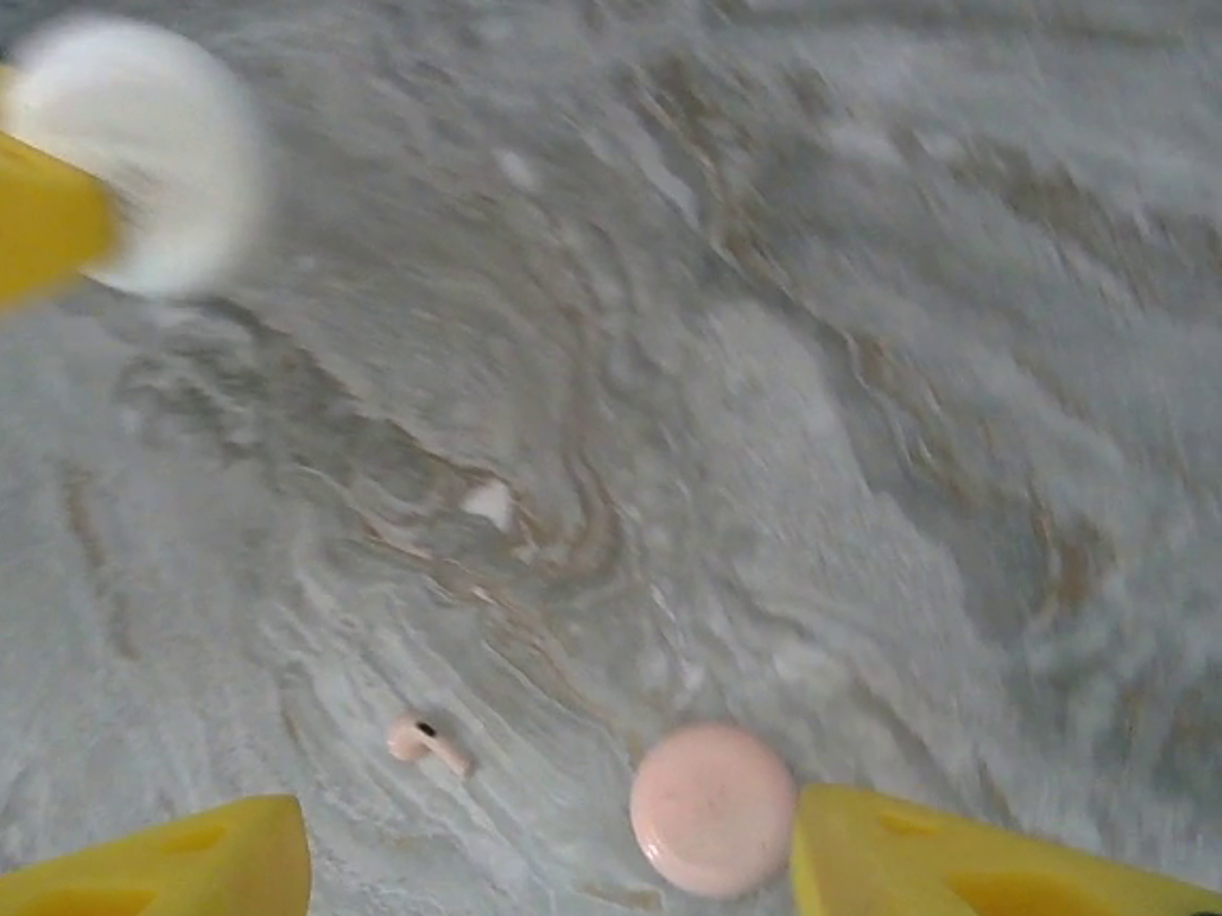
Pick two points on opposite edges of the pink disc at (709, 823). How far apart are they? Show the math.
True span ≈ 4.9 cm
Edge pixels: (700, 895), (722, 723)
Span in pixels = sqrt((722 - 700)^2 + (895 - 723)^2) = 173 px
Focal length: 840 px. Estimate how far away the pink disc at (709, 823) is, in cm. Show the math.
Depth = focal length * true span / span in pixels = 840 * 4.9 / 173 = 23.8 cm
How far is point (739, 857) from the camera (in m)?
0.234
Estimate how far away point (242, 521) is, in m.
0.361
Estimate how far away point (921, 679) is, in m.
0.259
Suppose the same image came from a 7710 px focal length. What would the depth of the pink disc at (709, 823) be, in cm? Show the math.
Depth = focal length * true span / span in pixels = 7710 * 4.9 / 173 = 218.4 cm
